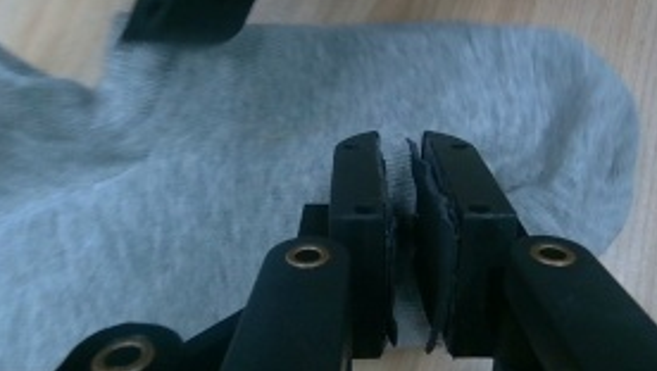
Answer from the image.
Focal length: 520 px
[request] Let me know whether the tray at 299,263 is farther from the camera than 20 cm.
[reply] not in frame
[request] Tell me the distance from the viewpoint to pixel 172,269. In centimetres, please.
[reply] 11.5 cm
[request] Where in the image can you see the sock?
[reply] 158,177
